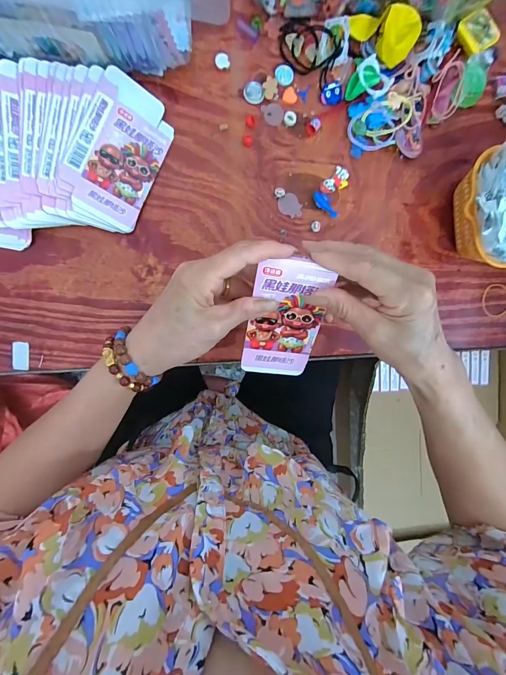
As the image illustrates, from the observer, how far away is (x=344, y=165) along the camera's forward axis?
0.40 meters

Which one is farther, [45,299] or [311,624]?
[45,299]

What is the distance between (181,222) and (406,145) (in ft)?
0.96

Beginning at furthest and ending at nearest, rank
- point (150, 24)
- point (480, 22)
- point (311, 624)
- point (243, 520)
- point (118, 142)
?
point (480, 22) > point (118, 142) > point (150, 24) > point (243, 520) > point (311, 624)

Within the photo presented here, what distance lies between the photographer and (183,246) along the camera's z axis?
384mm

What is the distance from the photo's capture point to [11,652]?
14.5 centimetres

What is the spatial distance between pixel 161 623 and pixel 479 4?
0.65 meters

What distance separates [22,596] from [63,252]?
0.33 m

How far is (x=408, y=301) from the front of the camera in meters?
0.22

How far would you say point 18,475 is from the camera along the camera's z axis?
262 millimetres

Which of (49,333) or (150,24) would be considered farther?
(49,333)

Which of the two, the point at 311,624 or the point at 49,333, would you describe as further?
the point at 49,333

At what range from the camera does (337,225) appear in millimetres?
404

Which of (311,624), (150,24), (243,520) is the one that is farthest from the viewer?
(150,24)

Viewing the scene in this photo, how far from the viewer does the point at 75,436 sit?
270mm

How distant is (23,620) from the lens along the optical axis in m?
0.15

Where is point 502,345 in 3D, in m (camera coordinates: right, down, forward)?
(0.352, 0.012, 0.451)

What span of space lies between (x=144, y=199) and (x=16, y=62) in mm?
169

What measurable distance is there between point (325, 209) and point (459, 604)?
39.6 centimetres

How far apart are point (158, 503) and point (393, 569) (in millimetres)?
185

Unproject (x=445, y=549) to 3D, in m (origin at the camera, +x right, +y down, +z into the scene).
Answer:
(0.178, 0.196, 0.296)

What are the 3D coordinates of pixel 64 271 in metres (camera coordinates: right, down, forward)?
(-0.218, -0.076, 0.370)

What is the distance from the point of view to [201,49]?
370 millimetres
